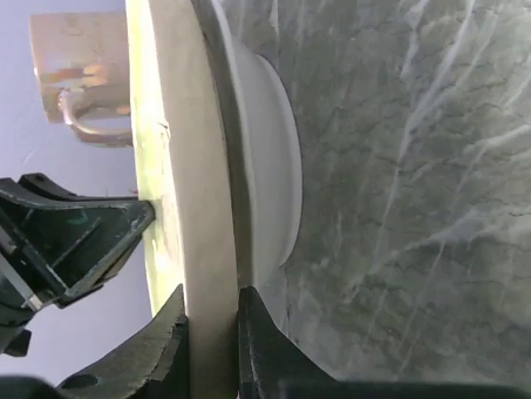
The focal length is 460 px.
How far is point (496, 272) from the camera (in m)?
0.110
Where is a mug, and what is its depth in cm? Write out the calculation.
Pixel: (79, 49)
Edges: (77, 13), (83, 141)
Apparent span = √((83 − 77)² + (141 − 13)²) = 128 px
Physical span ≈ 10.3 cm
Depth = focal length × physical span / apparent span = 460 × 10.3 / 128 = 37.0 cm
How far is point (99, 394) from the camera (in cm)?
6.4
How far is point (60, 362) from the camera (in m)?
0.765
